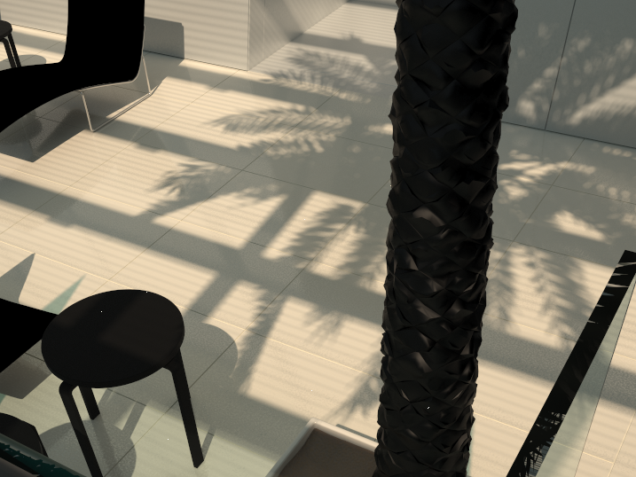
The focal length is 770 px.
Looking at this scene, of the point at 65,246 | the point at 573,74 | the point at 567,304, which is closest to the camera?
the point at 567,304

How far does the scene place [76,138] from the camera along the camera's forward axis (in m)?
7.07

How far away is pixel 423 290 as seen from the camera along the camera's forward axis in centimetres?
192

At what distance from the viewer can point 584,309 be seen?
485 centimetres

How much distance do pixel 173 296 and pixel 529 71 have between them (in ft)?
11.6

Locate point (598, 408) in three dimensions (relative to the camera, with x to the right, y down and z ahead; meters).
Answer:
(1.53, 0.91, 4.16)

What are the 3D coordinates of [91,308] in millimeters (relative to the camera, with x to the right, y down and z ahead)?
(-1124, 339, 3822)

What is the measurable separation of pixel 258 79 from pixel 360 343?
3970mm

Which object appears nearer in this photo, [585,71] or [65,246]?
[65,246]

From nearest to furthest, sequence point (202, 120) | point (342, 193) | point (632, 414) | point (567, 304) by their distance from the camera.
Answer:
point (632, 414) < point (567, 304) < point (342, 193) < point (202, 120)

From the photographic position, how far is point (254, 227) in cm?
578

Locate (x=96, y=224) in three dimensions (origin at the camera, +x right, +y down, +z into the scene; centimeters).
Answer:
(-167, -10, 591)

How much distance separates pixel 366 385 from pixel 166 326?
129 centimetres

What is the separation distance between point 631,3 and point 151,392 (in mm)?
4531

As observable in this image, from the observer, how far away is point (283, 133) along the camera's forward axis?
6969 millimetres

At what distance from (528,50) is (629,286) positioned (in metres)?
6.24

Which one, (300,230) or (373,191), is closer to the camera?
(300,230)

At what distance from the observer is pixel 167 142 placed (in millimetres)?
6937

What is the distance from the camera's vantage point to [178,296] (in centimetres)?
513

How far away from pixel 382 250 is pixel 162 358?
7.67 feet

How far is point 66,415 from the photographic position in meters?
4.26

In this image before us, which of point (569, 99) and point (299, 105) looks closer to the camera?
point (569, 99)

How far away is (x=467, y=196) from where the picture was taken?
5.89 feet
